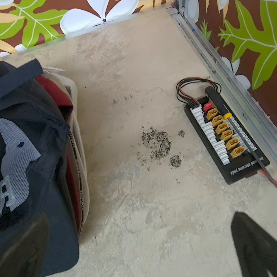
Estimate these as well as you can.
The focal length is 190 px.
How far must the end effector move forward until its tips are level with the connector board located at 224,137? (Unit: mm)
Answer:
193
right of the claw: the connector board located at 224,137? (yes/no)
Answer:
yes
